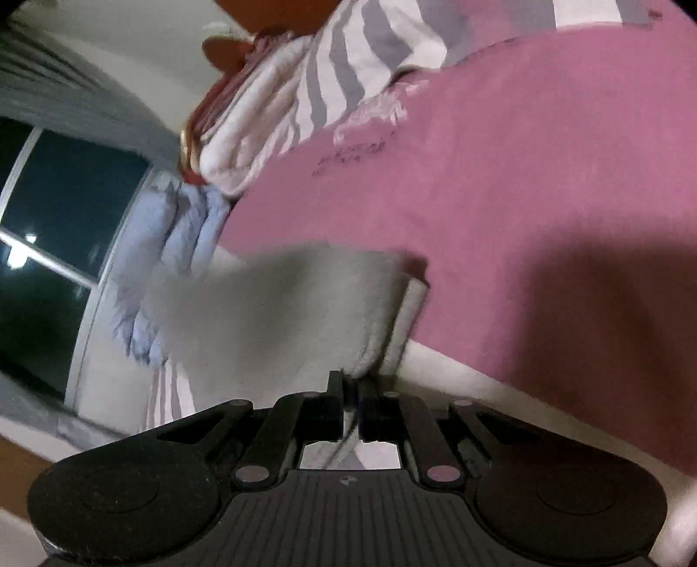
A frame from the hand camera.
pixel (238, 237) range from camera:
0.576 m
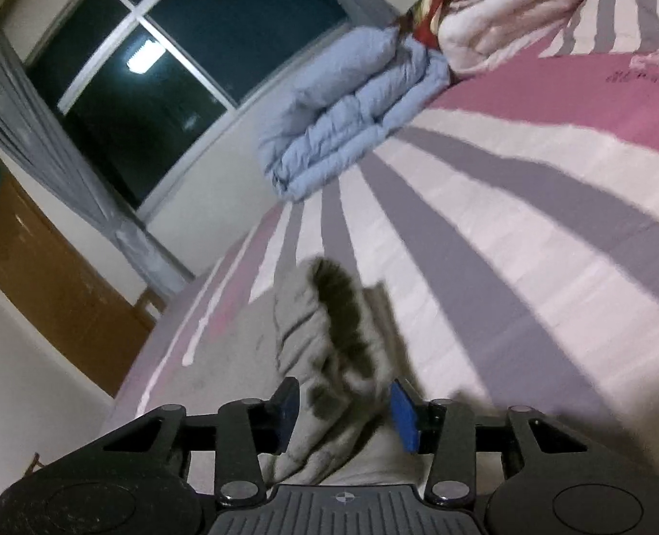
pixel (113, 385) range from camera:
2.117 m
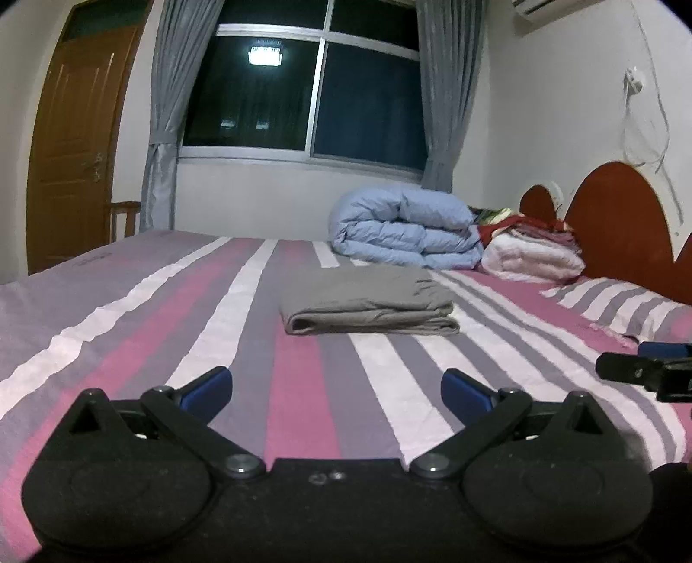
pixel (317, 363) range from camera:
0.357 m
